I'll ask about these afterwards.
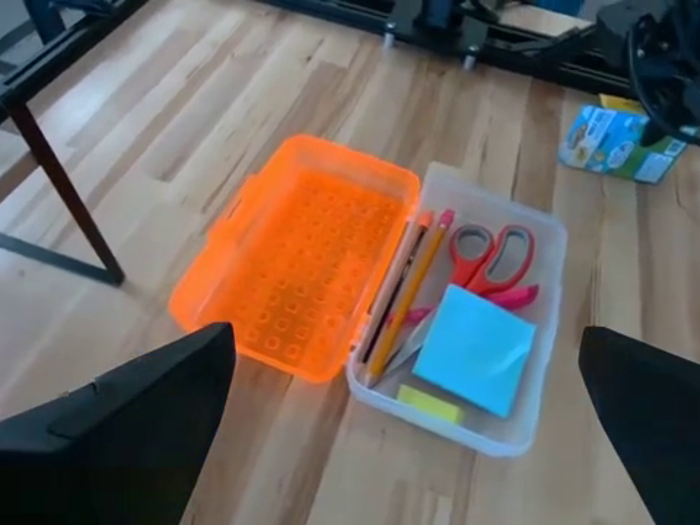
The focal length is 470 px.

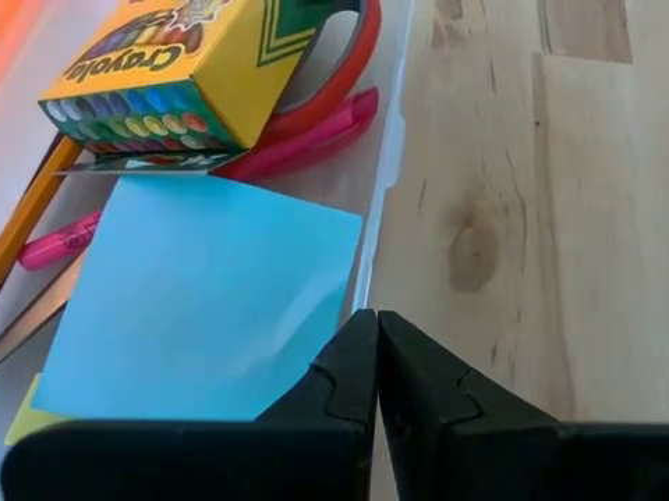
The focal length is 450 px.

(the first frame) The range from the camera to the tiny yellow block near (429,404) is 33.7 centimetres.
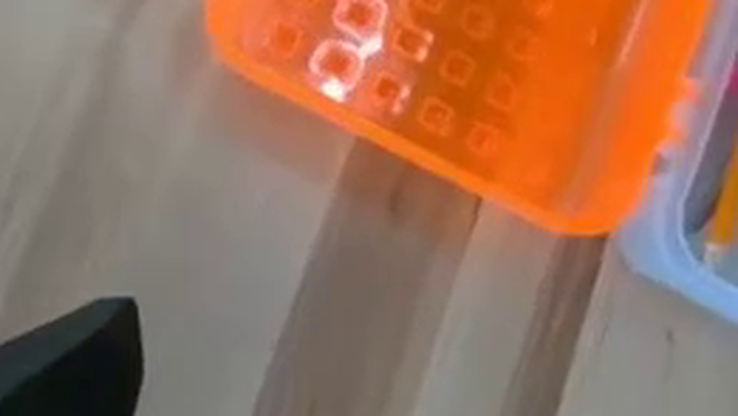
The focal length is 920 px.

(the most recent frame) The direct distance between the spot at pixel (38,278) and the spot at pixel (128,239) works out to 2.5 centimetres.
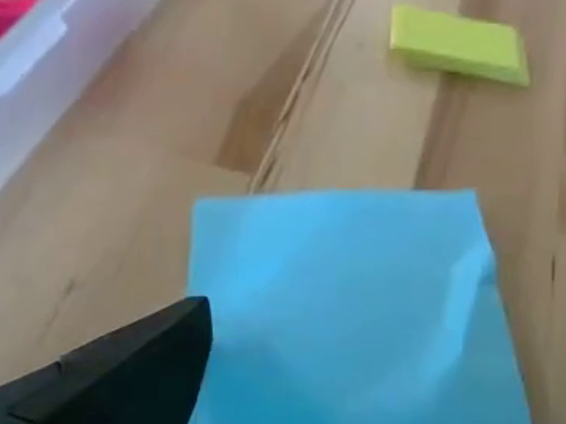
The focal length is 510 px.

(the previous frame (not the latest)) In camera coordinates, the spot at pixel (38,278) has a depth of 24.9 centimetres.
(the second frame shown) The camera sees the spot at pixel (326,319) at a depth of 12.4 centimetres.
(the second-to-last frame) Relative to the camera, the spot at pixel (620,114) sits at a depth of 28.8 centimetres.
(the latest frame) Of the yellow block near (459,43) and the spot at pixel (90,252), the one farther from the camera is the yellow block near (459,43).
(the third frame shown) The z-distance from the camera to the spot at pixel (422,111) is 28.1 centimetres.
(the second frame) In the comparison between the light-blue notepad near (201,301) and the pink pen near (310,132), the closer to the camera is the light-blue notepad.
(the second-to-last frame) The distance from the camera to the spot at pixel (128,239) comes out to 25.7 centimetres.
